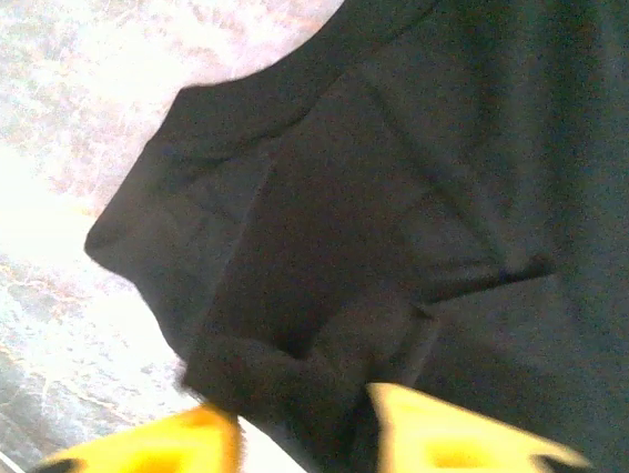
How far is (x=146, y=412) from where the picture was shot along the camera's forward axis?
0.205 metres

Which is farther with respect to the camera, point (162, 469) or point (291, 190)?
point (291, 190)

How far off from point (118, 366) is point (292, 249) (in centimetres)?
10.1

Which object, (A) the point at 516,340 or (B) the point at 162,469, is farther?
(A) the point at 516,340

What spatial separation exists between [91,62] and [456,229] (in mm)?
180

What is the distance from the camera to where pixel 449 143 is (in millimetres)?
197

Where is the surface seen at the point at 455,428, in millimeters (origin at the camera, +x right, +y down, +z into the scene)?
(23, 31, 71)

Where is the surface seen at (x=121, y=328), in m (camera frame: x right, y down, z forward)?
(-0.091, 0.043, 0.201)

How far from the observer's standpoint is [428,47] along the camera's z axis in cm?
19.8

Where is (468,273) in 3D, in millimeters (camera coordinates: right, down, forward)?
(70, 17, 201)

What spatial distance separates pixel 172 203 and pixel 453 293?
134 mm

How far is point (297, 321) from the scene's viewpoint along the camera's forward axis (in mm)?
198

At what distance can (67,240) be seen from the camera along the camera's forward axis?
197mm

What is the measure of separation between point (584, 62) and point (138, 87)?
19.9cm

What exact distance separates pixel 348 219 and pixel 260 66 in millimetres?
79

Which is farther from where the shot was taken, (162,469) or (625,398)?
(625,398)

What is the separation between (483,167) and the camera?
198mm

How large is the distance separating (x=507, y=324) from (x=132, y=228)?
0.577 ft

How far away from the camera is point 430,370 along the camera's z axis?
19.1 centimetres

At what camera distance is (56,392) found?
7.96 inches

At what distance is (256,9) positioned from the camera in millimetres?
194
